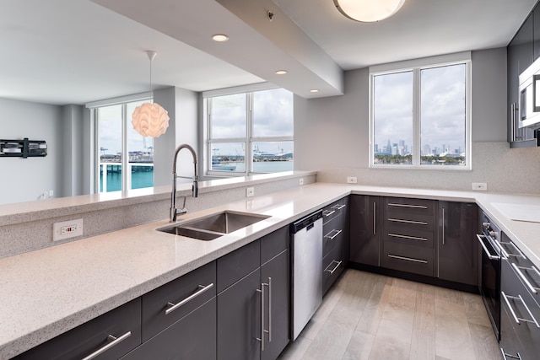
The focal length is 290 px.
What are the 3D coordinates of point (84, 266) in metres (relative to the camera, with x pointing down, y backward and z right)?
(0.31, -1.03, -0.65)

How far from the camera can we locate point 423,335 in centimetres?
208

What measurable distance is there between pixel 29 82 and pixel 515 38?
6455mm

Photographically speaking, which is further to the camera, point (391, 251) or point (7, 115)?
point (7, 115)

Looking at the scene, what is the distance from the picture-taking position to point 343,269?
10.2 feet

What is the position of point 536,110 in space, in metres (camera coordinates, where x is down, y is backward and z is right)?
(-0.45, -1.86, 1.70)

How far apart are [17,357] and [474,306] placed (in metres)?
3.00

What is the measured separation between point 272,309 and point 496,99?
3.17 metres

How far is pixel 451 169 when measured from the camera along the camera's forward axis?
327cm

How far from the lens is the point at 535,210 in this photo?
200 cm

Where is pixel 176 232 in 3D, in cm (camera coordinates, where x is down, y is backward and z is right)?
(30, -168, -54)

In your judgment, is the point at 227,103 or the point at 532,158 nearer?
the point at 532,158

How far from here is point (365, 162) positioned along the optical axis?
149 inches

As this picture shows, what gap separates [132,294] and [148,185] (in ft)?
18.5

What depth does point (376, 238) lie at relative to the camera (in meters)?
3.06

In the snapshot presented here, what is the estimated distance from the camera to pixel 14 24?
2715 mm

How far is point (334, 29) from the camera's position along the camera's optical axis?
262 cm

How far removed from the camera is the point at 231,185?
2.36 m

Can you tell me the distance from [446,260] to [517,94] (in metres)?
1.60

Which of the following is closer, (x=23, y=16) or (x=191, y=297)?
(x=191, y=297)

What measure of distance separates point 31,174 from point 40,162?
325 mm

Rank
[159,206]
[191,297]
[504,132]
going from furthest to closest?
[504,132]
[159,206]
[191,297]

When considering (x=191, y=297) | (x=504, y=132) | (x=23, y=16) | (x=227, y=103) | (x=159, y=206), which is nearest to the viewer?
(x=191, y=297)
